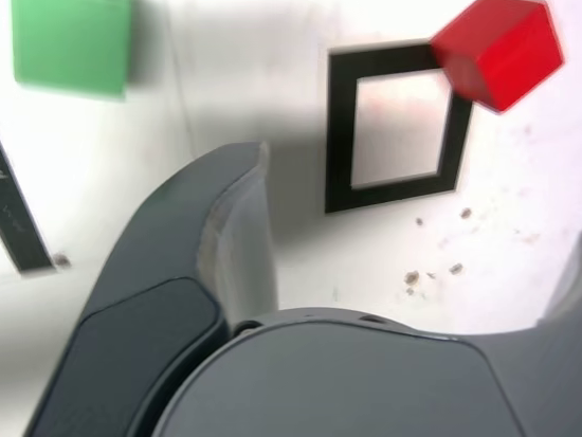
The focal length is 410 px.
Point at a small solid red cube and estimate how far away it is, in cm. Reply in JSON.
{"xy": [497, 50], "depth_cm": 19.5}
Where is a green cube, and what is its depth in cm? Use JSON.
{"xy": [70, 23], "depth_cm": 14.7}
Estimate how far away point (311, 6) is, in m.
0.202
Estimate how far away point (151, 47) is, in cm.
19.4
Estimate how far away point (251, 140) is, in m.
0.230
